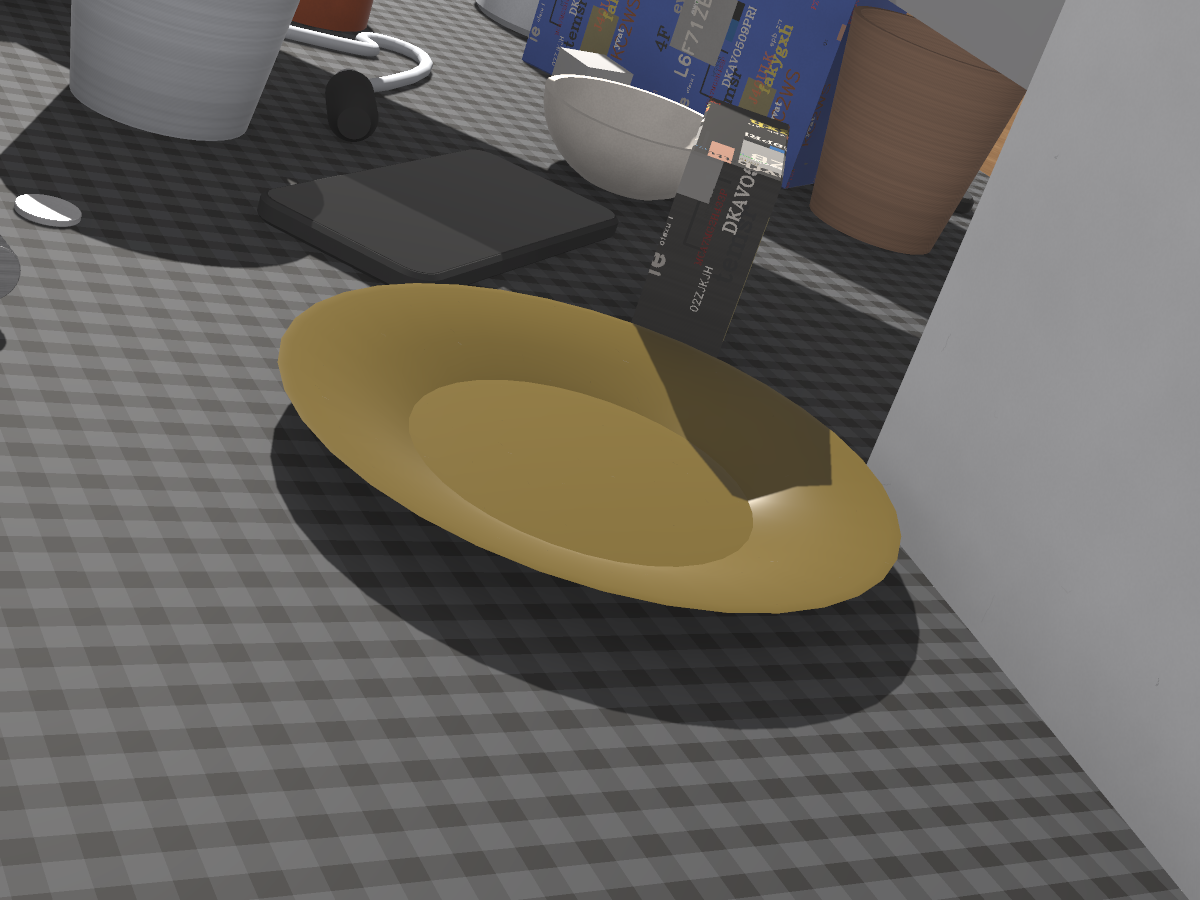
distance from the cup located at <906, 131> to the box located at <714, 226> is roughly 24.2 centimeters
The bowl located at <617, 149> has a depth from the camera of 66.9 centimeters.
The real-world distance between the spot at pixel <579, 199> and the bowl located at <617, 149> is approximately 3.4 centimeters.
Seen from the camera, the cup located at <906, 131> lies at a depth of 72.4 centimeters.
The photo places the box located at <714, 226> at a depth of 51.1 centimeters.
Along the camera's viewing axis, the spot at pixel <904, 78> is 71.5 centimeters out.
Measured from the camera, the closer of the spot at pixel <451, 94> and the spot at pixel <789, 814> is the spot at pixel <789, 814>.
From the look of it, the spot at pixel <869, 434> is 55.0 centimeters from the camera.
